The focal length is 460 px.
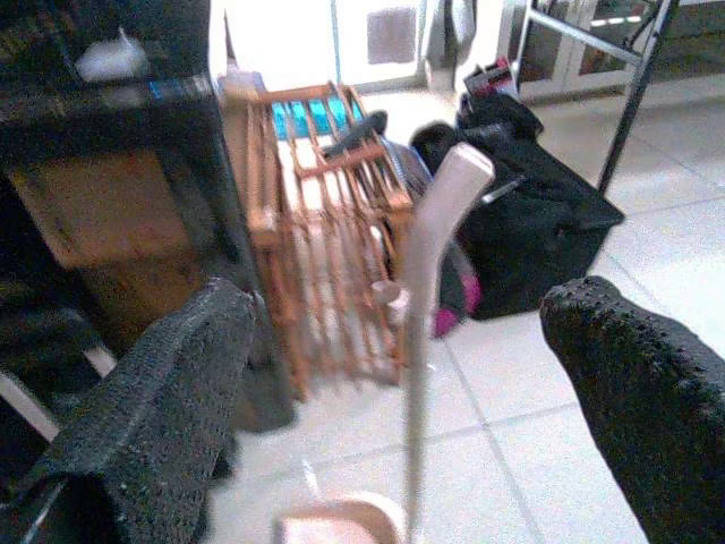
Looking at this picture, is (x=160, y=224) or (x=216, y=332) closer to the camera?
(x=216, y=332)

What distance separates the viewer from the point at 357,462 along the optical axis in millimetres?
884

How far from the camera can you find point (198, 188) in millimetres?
558

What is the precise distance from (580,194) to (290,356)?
743 mm

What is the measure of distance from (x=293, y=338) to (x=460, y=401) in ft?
1.288

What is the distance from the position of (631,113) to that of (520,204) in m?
0.471

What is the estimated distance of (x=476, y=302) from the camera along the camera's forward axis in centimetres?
109.7

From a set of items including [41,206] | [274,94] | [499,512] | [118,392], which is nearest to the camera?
[118,392]

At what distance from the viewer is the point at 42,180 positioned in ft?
2.035

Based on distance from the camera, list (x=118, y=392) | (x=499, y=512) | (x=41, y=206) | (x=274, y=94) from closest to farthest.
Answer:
(x=118, y=392), (x=41, y=206), (x=499, y=512), (x=274, y=94)

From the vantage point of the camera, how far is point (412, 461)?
425mm

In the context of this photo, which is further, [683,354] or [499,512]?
[499,512]

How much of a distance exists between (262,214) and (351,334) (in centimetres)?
47.9

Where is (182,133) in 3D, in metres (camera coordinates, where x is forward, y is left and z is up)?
(0.503, 0.194, 0.150)

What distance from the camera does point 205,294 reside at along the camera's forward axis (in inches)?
3.95

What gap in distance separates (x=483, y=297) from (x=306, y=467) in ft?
1.788

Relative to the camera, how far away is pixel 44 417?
0.692 metres

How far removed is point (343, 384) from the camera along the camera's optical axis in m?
1.011

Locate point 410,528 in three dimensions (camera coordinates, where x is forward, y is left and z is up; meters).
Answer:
(0.523, -0.057, -0.293)

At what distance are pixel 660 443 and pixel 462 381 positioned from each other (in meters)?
0.987

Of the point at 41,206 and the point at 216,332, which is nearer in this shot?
the point at 216,332

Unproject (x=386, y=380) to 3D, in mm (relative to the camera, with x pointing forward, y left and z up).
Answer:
(1015, -57, -242)

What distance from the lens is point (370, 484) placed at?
2.799ft
